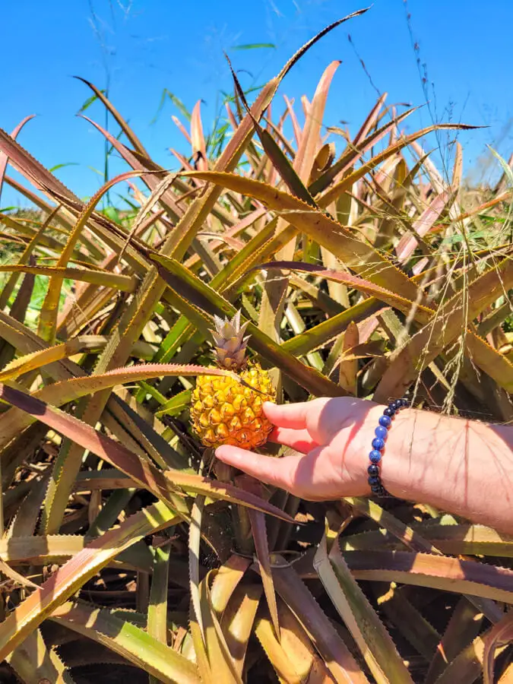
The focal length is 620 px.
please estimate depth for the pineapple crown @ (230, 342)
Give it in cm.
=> 54.8 cm.
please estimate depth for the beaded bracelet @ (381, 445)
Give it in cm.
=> 50.1 cm.
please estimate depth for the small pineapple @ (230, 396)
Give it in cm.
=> 55.2 cm.
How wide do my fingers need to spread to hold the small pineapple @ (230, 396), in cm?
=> 7.4 cm
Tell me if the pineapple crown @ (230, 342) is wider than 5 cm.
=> no
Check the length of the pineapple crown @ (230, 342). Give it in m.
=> 0.045 m, roughly.
